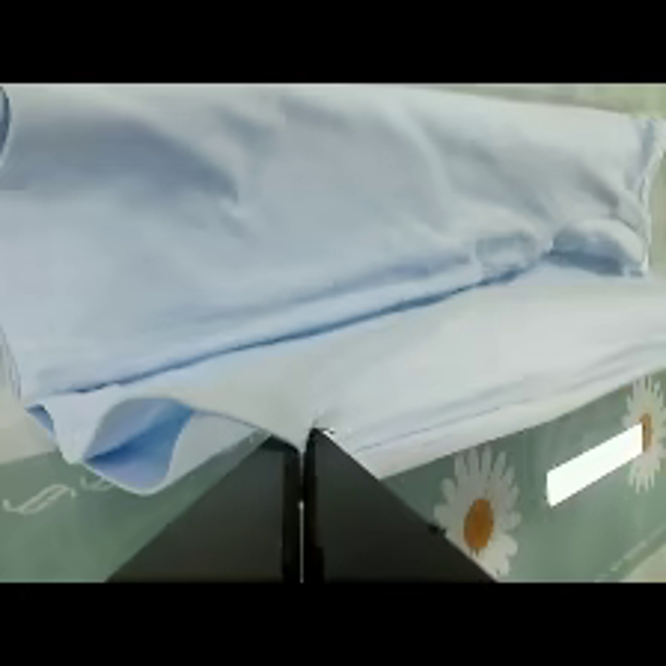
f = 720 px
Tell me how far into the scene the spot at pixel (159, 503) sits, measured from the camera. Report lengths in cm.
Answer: Roughly 35.3 centimeters.
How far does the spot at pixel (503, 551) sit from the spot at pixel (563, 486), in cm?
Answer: About 10.6 centimeters, straight-line.
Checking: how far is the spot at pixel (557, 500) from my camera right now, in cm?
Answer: I'd say 62.9 centimeters.
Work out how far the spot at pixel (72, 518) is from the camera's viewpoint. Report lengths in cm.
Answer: Somewhere near 32.3 centimeters.
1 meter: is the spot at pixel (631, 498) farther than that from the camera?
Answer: no
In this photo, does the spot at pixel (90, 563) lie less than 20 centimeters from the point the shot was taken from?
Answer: no
